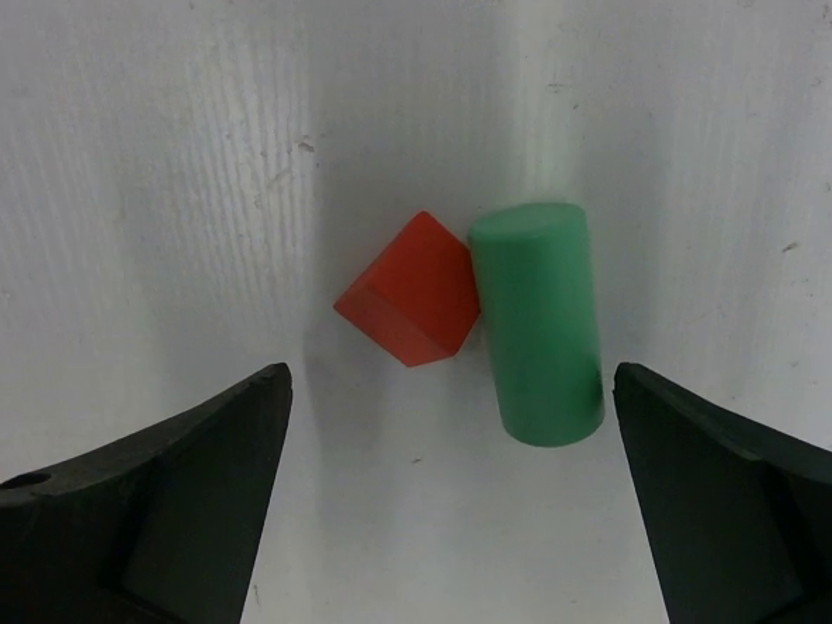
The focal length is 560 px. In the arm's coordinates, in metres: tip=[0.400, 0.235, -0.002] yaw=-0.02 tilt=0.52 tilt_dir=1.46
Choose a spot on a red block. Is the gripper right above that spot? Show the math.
Red block: at (413, 300)
Going straight down, the gripper lands at: (455, 361)
Error right in the picture ≈ -0.010 m
Error up in the picture ≈ 0.019 m
Picture right, in the arm's axes = (cos(yaw), sin(yaw)) = (cos(-0.02), sin(-0.02)) = (1.000, -0.020)
Picture up, in the arm's axes = (-sin(yaw), cos(yaw)) = (0.020, 1.000)
Move = error right · picture right + error up · picture up = -0.010 · (1.000, -0.020) + 0.019 · (0.020, 1.000) = (-0.010, 0.019) m
New position = tip + move = (0.400, 0.235) + (-0.010, 0.019) = (0.390, 0.254) m
Distance to move = √((-0.010)² + 0.019²) = 0.021 m
Lined up (within 0.02 m)? 0.021 ≥ 0.02, so no
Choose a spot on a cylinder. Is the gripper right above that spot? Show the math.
Cylinder: at (529, 248)
Going straight down, the gripper lands at: (455, 361)
Error right in the picture ≈ 0.016 m
Error up in the picture ≈ 0.035 m
Picture right, in the arm's axes = (cos(yaw), sin(yaw)) = (cos(-0.02), sin(-0.02)) = (1.000, -0.020)
Picture up, in the arm's axes = (-sin(yaw), cos(yaw)) = (0.020, 1.000)
Move = error right · picture right + error up · picture up = 0.016 · (1.000, -0.020) + 0.035 · (0.020, 1.000) = (0.017, 0.035) m
New position = tip + move = (0.400, 0.235) + (0.017, 0.035) = (0.417, 0.270) m
Distance to move = √(0.017² + 0.035²) = 0.039 m
Lined up (within 0.02 m)? 0.039 ≥ 0.02, so no
